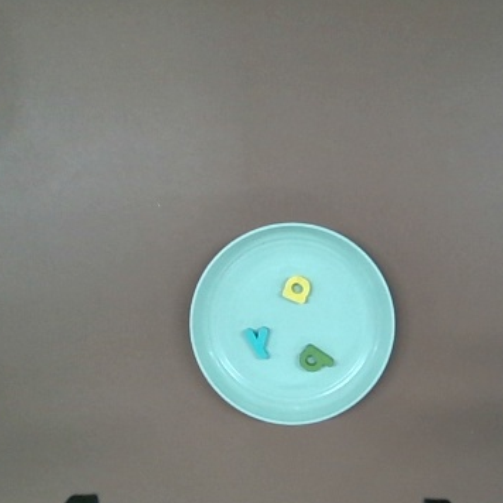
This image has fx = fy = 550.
the blue plate at pixel (280,380) how wide
Measure in millimeters.

200 mm.

Could you estimate how far the blue plate at pixel (280,380) is from the camera (millimeters)?

561 mm.

